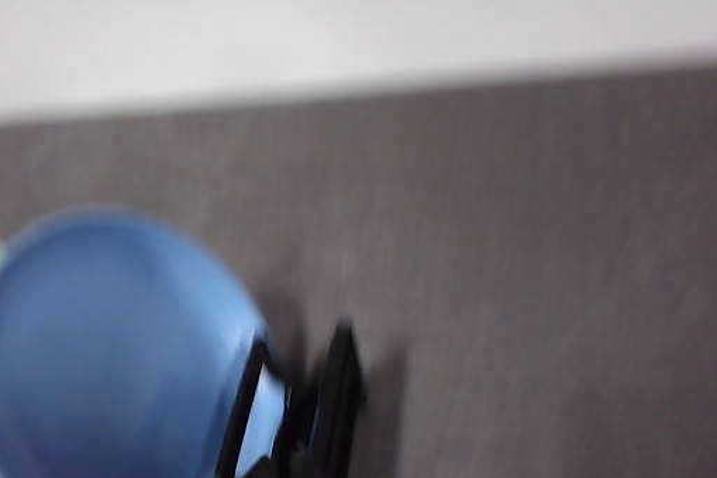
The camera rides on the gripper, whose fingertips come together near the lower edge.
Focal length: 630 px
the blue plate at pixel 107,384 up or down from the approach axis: down
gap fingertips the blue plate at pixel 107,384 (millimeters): 253
